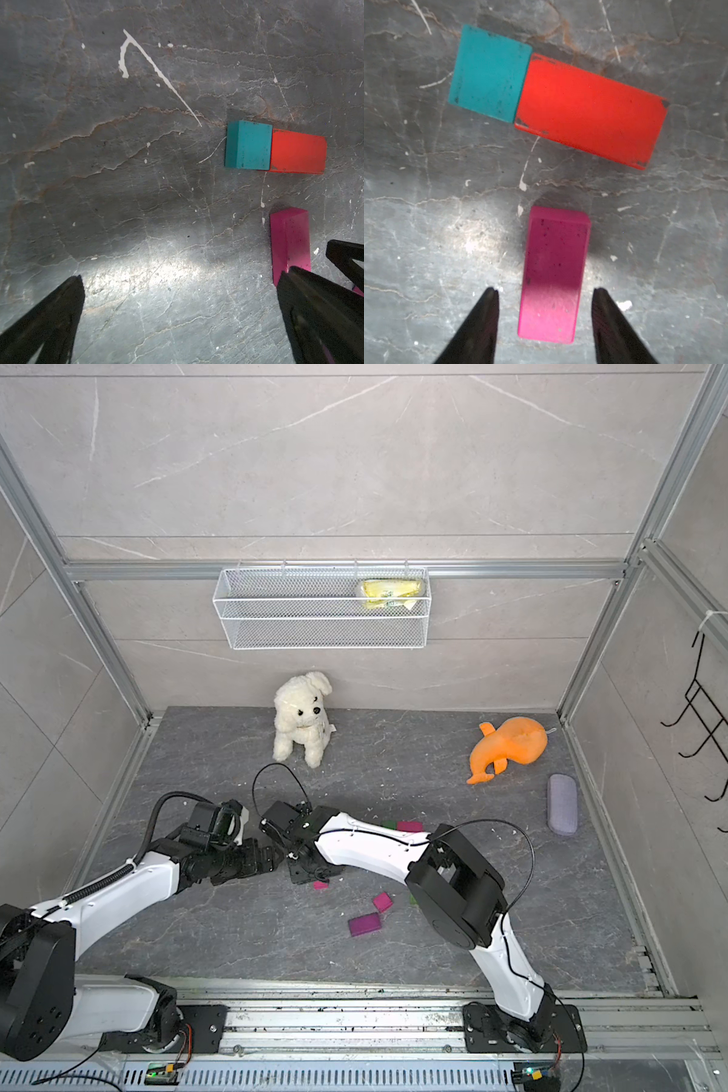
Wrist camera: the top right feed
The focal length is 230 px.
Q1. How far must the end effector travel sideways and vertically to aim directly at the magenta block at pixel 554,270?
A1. Right by 2 mm; up by 3 mm.

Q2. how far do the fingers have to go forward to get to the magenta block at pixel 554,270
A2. Approx. 10 mm.

